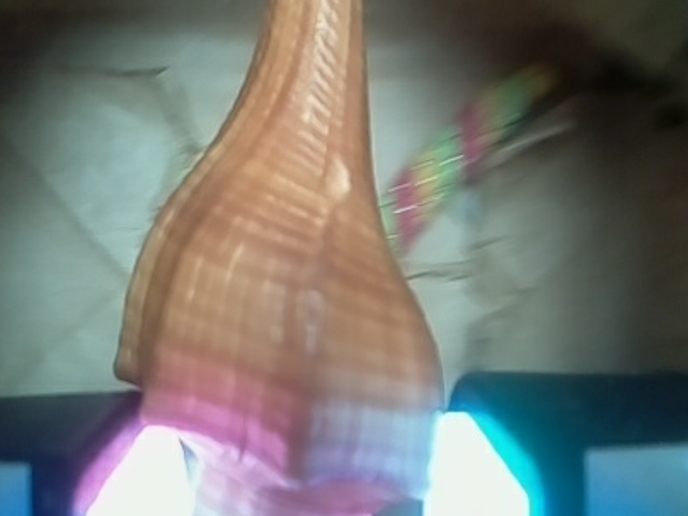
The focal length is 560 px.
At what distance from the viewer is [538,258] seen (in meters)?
0.203

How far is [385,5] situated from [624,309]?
0.447 feet

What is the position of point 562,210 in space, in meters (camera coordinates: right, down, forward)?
(0.078, -0.017, 0.206)

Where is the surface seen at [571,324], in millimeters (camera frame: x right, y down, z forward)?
(79, 23, 203)

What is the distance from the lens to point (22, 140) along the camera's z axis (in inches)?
6.91

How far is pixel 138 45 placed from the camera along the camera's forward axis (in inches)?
7.19

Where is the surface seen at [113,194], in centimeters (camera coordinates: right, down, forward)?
(-7.7, -2.1, 18.1)

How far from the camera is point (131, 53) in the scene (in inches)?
7.19

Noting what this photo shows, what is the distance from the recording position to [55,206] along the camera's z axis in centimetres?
17.7

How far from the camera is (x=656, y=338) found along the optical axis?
204mm

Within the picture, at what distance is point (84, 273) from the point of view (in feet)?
0.583

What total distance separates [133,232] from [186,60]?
0.205 feet

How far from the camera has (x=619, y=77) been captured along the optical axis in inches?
8.14

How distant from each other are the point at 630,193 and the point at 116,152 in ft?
0.599

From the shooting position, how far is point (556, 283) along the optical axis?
203 mm

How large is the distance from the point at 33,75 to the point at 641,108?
0.712 ft

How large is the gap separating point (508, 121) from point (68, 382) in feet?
0.575

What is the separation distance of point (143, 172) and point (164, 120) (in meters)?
0.020
